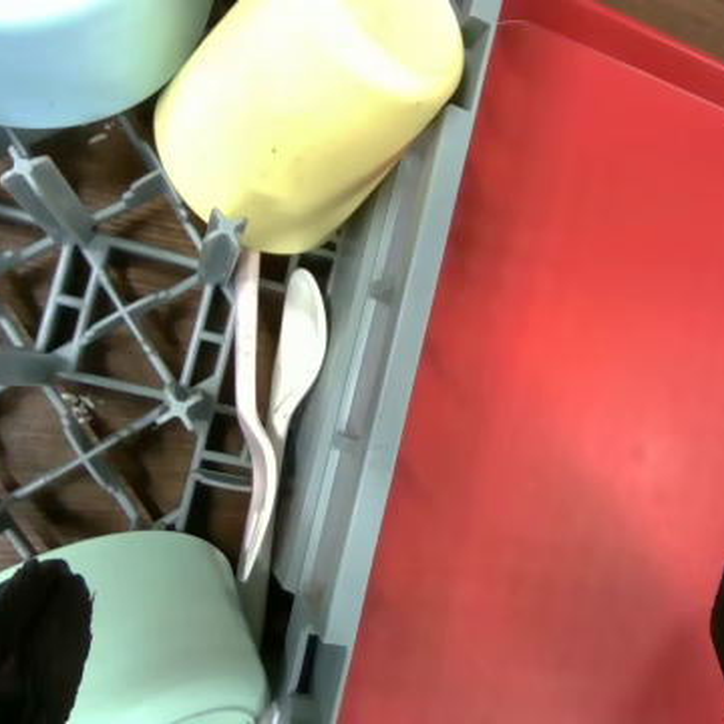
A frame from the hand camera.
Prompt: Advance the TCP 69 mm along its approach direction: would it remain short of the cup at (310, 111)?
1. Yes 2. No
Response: 1. Yes

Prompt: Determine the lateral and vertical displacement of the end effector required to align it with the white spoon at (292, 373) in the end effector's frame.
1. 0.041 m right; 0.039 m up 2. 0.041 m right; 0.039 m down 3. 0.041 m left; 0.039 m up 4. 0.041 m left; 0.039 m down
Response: 4. 0.041 m left; 0.039 m down

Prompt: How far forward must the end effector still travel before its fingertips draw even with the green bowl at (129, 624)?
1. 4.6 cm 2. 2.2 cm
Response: 1. 4.6 cm

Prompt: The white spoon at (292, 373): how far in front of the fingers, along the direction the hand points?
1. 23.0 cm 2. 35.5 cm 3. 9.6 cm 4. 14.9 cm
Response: 4. 14.9 cm

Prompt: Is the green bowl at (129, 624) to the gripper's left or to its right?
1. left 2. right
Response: 1. left

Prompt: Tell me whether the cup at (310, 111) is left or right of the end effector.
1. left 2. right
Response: 1. left

